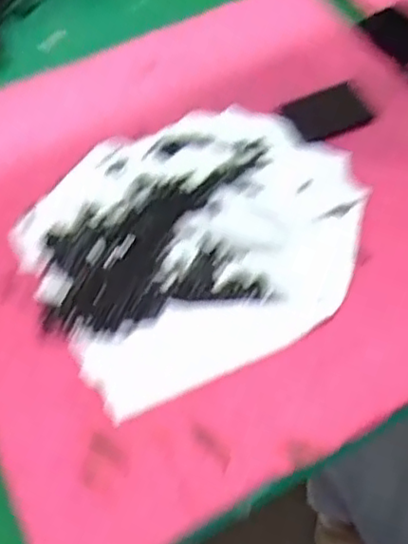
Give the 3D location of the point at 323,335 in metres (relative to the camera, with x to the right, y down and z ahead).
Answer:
(0.060, 0.032, 0.333)

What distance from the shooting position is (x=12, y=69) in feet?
1.64

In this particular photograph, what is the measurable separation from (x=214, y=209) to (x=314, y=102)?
0.342 ft

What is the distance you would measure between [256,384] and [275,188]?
5.05 inches

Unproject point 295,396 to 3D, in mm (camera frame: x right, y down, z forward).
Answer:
(44, 60, 317)

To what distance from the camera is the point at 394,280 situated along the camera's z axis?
35.2cm

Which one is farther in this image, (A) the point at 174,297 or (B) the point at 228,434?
(A) the point at 174,297

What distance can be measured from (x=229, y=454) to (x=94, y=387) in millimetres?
74

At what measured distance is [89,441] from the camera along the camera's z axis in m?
0.31

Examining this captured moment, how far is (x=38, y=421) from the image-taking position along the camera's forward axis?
0.31 m

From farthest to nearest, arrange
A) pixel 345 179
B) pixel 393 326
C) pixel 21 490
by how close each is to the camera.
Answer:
pixel 345 179
pixel 393 326
pixel 21 490

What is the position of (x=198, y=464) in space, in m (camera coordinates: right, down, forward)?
(-0.002, 0.089, 0.301)

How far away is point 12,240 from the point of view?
1.275 ft

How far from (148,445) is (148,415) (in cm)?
1.5

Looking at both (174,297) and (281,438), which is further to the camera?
(174,297)

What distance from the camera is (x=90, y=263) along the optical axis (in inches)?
14.47

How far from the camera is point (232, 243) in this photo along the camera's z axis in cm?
36.7

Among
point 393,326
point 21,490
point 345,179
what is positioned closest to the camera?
point 21,490

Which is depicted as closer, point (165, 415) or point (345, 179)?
point (165, 415)

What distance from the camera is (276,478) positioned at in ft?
0.98

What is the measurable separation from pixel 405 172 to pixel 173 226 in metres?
0.14

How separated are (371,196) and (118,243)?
14.3cm

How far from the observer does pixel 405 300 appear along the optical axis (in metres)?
0.34
